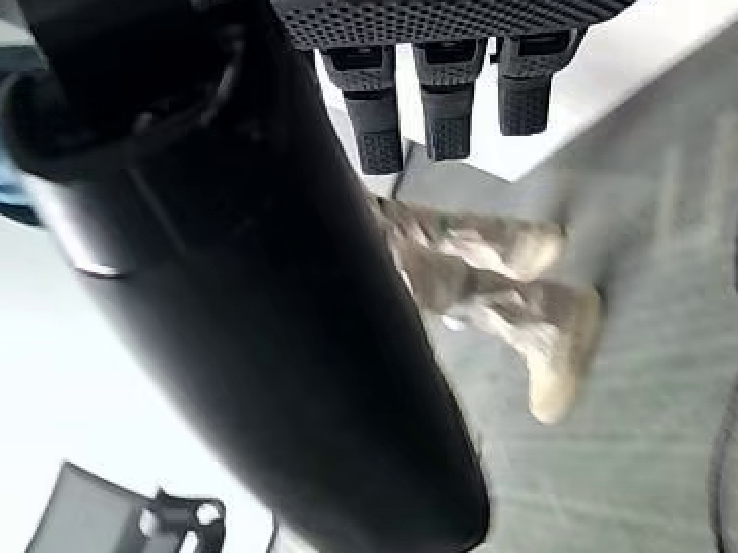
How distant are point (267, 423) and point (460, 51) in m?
0.09

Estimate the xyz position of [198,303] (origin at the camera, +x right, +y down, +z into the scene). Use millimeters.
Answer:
(-18, 3, 65)

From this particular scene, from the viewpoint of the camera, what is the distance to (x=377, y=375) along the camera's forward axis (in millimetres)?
77

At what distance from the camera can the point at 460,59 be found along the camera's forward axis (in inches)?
5.34

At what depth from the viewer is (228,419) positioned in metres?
0.07

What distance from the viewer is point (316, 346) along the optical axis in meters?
0.07

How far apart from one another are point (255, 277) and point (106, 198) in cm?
1.6

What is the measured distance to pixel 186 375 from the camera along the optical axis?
0.231 feet

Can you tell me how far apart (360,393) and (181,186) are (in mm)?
34

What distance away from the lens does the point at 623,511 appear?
0.96 meters

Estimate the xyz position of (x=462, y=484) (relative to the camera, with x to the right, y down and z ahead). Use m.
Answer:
(0.014, 0.031, 0.094)

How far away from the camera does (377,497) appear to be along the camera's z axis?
8.7 cm

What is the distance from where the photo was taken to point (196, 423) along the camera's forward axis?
7.7 cm

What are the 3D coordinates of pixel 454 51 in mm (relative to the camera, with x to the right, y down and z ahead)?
(19, -50, 132)

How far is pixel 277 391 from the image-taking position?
7.3 centimetres
